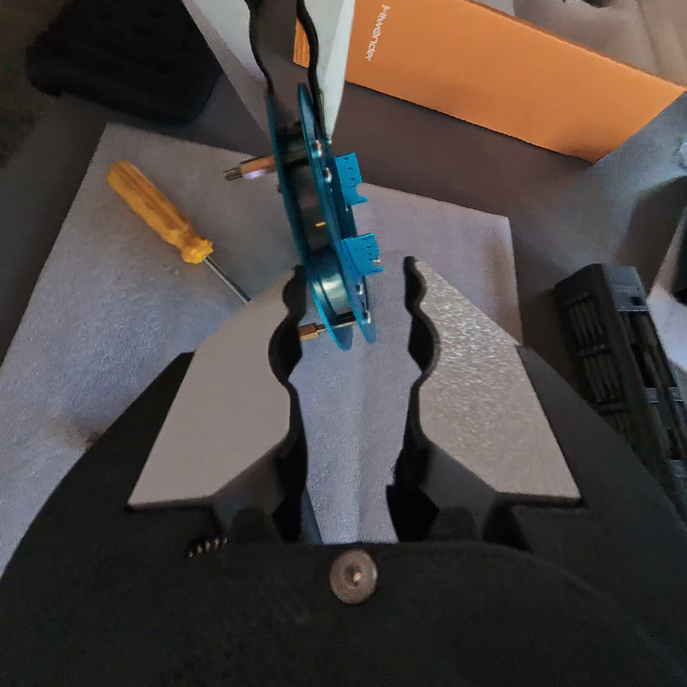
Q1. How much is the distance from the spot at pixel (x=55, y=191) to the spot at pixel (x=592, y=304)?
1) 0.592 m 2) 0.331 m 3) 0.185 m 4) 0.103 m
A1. 2

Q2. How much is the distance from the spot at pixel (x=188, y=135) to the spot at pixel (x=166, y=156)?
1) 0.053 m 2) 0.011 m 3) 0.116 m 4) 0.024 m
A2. 4

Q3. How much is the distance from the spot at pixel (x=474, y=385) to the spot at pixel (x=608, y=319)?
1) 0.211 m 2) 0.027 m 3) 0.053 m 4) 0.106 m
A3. 1

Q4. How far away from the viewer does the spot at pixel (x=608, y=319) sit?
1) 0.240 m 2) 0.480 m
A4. 1

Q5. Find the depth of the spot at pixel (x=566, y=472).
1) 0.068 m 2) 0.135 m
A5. 1

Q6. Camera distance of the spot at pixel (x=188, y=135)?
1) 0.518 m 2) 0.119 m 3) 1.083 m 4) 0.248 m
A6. 4

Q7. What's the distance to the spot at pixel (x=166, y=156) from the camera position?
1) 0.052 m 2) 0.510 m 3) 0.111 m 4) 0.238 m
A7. 4

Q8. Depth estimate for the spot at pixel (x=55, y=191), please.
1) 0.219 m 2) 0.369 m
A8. 1

